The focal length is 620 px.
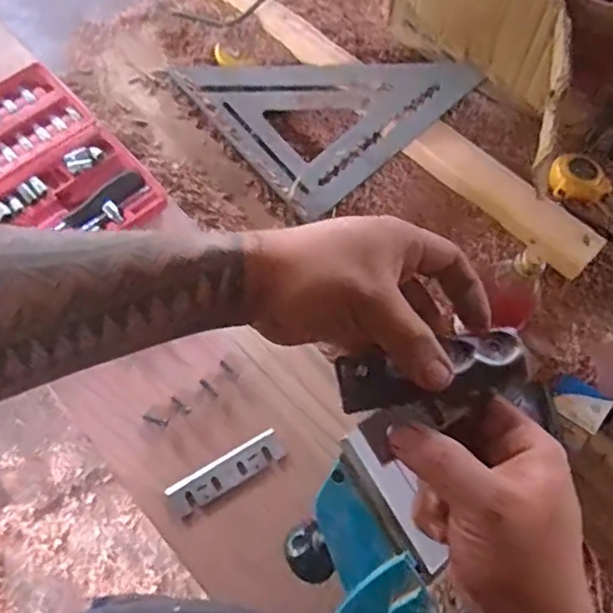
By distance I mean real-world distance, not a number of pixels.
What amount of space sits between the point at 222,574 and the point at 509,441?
0.301 metres

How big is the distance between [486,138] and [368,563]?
591mm

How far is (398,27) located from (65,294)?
695mm

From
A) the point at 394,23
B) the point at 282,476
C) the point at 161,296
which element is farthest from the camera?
the point at 394,23

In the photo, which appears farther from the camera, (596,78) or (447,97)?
(447,97)

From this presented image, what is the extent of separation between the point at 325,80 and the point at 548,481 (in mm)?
634

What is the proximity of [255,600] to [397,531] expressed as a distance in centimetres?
17.7

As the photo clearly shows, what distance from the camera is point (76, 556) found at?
1.334m

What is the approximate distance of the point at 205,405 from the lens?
1.918 ft

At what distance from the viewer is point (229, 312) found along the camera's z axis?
345 millimetres

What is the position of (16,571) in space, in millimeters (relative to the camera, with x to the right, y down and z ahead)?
(-637, 584, 1357)

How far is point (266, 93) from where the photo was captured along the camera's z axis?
815 mm

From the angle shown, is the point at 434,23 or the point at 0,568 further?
the point at 0,568

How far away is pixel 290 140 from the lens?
80.2cm

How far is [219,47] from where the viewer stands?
2.777ft

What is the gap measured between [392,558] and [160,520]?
23.7 centimetres

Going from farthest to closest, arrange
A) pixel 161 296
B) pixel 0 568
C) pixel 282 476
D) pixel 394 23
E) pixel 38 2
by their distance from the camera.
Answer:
pixel 38 2 > pixel 0 568 > pixel 394 23 > pixel 282 476 > pixel 161 296

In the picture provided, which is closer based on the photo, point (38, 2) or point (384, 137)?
point (384, 137)

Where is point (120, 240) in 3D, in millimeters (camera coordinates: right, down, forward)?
(-99, -35, 330)

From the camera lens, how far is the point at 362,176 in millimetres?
776

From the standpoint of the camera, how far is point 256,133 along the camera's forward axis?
0.803m

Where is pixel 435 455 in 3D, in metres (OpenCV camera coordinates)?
(0.067, 0.077, 0.320)

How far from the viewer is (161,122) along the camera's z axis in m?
0.833
